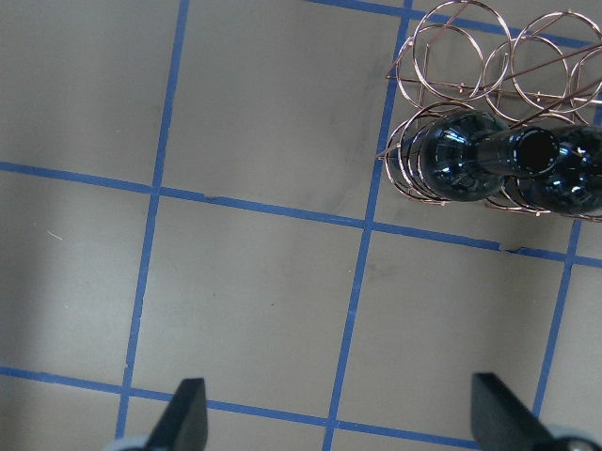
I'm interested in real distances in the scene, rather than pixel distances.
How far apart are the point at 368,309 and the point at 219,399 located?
8.09 inches

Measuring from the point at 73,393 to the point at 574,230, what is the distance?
0.615 metres

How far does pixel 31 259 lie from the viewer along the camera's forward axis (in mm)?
499

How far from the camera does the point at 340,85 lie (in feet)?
1.598

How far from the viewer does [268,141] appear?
491mm

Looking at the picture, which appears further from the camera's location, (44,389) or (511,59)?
(44,389)

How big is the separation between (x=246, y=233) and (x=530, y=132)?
1.080ft

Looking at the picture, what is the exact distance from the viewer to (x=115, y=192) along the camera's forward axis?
1.621 feet

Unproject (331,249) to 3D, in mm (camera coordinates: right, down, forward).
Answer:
(29, 31, 501)

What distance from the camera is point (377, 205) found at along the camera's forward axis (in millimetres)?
497

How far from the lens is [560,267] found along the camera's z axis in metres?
0.504

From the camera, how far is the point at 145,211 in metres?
0.496

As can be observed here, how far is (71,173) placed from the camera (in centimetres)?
49.2

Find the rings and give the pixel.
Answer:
[461,47]

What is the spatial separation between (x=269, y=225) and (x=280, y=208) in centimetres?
2.4

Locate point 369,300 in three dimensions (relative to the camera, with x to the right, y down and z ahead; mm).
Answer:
(73, 90, 506)
